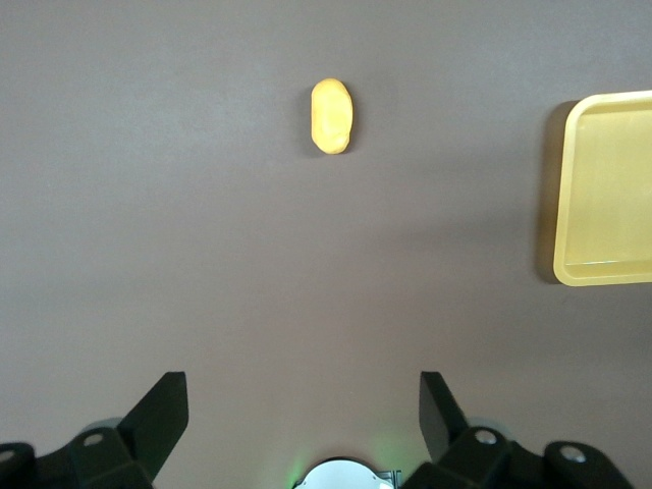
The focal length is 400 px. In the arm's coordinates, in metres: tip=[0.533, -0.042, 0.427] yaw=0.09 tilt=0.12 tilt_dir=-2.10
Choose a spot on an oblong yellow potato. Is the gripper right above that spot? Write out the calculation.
Oblong yellow potato: at (331, 99)
Going straight down, the gripper lands at: (342, 237)
Error right in the picture ≈ -0.009 m
Error up in the picture ≈ 0.179 m
Picture right, in the arm's axes = (cos(yaw), sin(yaw)) = (cos(0.09), sin(0.09)) = (0.996, 0.090)
Picture up, in the arm's axes = (-sin(yaw), cos(yaw)) = (-0.090, 0.996)
Move = error right × picture right + error up × picture up = -0.009 × (0.996, 0.090) + 0.179 × (-0.090, 0.996) = (-0.025, 0.177) m
Target = tip + move = (0.533, -0.042) + (-0.025, 0.177) = (0.508, 0.135) m
Distance to move = √((-0.025)² + 0.177²) = 0.179 m
Lined up (within 0.02 m)? 0.179 ≥ 0.02, so no
